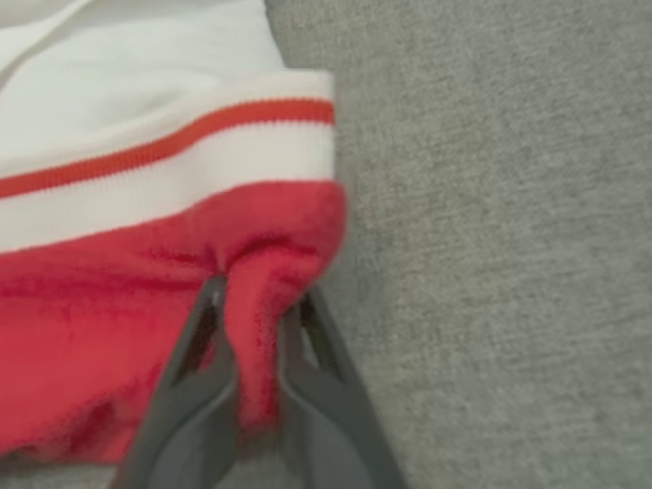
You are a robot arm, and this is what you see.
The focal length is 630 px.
Query: Estimate how far from the lens the surface at x=632, y=442 is. Tell me briefly.
Result: Somewhere near 9.3 cm.
Query: Estimate how far from the lens the surface at x=203, y=252 is. Tell me briefly.
Result: Somewhere near 10.0 cm.
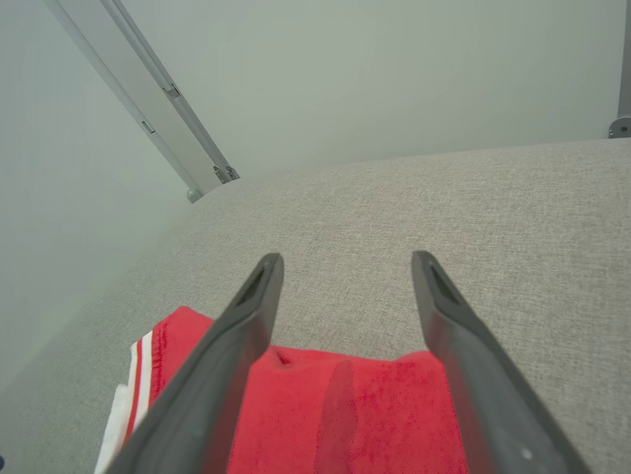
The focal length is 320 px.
Query: Estimate how far from the lens the surface at x=623, y=135 is. Tell me briefly.
Result: Somewhere near 45.8 cm.
Query: Estimate how far from the lens the surface at x=108, y=62 is. Tell me briefly.
Result: Somewhere near 82.1 cm.
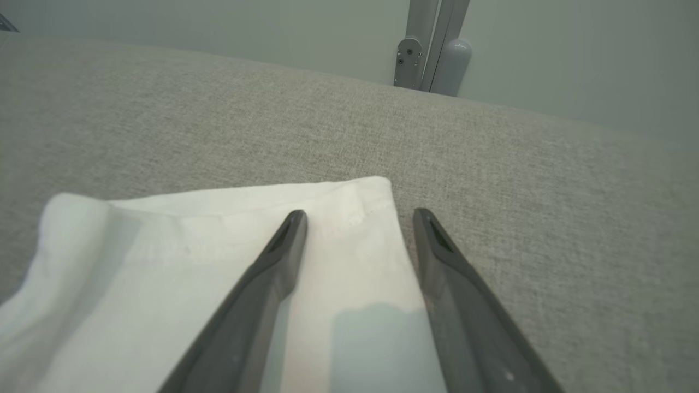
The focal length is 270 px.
Query: Estimate how far from the lens the white sleeve at x=272, y=219 is. Tell me briefly.
Result: Somewhere near 11.3 cm.
Query: Estimate how far from the lens the surface at x=144, y=106 is. Tell me briefly.
Result: Somewhere near 15.7 cm.
